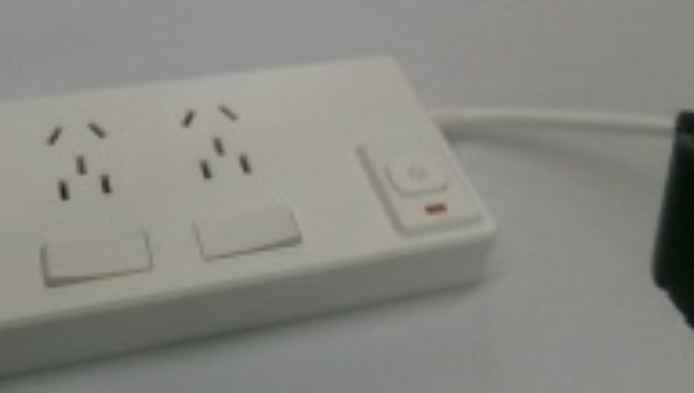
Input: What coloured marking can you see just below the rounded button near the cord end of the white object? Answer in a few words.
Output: A small red rectangle
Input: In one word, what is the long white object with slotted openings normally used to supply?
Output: Electricity
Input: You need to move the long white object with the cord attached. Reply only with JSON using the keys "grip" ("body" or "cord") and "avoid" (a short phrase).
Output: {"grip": "body", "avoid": "pulling on the cord or poking into the slots"}
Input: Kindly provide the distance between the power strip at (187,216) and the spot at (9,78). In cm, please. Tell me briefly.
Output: Between the power strip at (187,216) and the spot at (9,78), the distance is 11.1 cm.
